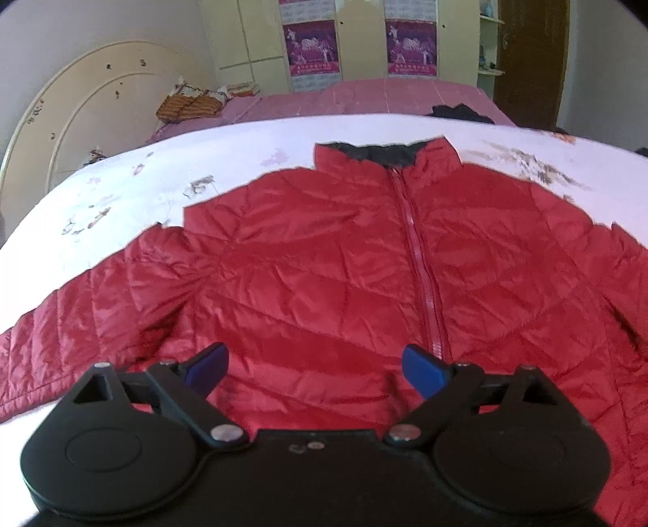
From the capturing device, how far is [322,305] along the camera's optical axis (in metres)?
0.213

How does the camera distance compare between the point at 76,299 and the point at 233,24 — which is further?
the point at 233,24

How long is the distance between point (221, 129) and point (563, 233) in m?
0.575

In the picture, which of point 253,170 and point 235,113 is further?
point 235,113

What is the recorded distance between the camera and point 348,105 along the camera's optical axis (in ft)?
4.094

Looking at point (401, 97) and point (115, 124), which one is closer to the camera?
point (115, 124)

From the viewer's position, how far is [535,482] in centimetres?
3.6

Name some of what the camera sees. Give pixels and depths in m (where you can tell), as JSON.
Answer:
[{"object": "brown door", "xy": [531, 61], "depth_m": 1.683}, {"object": "red quilted jacket", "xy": [324, 251], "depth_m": 0.249}, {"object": "cream headboard", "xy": [81, 106]}, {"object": "pink bedspread", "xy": [364, 95], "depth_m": 1.344}, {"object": "brown patterned cloth", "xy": [190, 103], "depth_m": 1.394}, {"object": "white bedsheet", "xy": [202, 161], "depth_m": 0.437}]

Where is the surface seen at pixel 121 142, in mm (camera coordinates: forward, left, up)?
(1108, 929, 633)

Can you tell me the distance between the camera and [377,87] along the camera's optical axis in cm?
142.5

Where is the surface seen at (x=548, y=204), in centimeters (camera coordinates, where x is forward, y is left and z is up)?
(27.1, -27.3, 8.4)

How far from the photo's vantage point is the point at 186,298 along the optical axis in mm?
231

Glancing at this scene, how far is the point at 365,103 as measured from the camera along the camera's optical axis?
125.8cm

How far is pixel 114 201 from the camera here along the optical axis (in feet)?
1.336

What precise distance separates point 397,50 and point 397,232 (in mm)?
2186

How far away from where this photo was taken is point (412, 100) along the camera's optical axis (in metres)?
1.241

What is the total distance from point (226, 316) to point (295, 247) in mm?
83

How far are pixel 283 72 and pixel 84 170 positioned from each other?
1.878 m
